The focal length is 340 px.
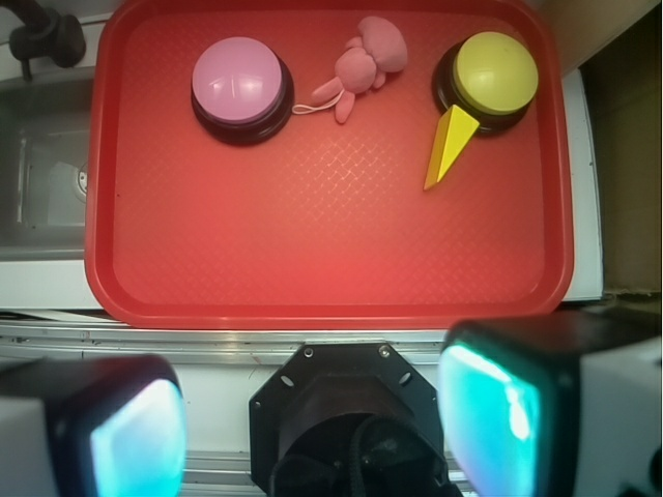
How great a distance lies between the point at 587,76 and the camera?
31.3cm

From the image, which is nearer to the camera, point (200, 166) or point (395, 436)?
point (395, 436)

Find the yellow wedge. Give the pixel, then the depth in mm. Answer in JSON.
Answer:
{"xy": [449, 148], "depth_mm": 266}

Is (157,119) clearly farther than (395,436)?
Yes

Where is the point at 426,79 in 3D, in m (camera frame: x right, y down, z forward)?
(0.100, -0.156, 0.299)

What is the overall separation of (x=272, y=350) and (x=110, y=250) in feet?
0.54

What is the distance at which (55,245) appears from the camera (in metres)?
0.29

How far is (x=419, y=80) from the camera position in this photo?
0.30 metres

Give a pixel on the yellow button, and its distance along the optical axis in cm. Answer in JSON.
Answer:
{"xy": [495, 71], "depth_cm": 26.1}

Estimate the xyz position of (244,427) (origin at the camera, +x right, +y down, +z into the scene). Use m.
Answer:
(-0.059, 0.147, 0.283)

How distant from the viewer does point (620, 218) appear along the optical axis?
0.30m

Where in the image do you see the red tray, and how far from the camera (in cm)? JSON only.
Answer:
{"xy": [312, 269], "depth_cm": 29.0}

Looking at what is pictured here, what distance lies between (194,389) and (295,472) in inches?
5.12

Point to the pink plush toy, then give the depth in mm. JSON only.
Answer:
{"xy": [363, 64], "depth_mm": 268}

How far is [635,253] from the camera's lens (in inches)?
11.17

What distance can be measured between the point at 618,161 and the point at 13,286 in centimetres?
57.3

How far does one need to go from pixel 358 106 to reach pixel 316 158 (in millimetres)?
61

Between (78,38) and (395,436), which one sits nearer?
(395,436)

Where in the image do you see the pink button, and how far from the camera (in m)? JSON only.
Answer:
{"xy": [239, 82], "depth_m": 0.261}

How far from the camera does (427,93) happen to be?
299 mm

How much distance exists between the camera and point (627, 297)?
293 mm

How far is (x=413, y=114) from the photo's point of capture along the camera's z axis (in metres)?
0.30
